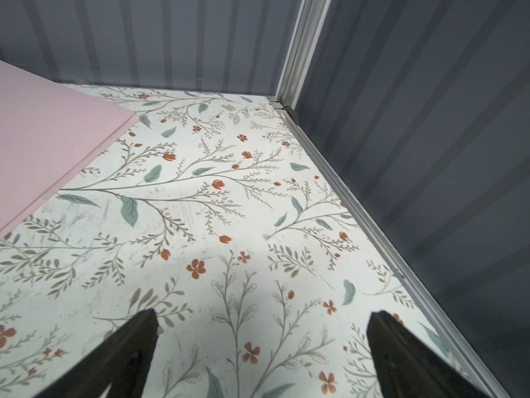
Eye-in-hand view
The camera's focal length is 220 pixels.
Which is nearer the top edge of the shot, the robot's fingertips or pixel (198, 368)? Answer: the robot's fingertips
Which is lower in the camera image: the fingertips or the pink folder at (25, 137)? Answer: the fingertips
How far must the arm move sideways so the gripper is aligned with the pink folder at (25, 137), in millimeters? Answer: 263 mm to the left
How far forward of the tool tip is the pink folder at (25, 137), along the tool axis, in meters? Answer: 0.178 m
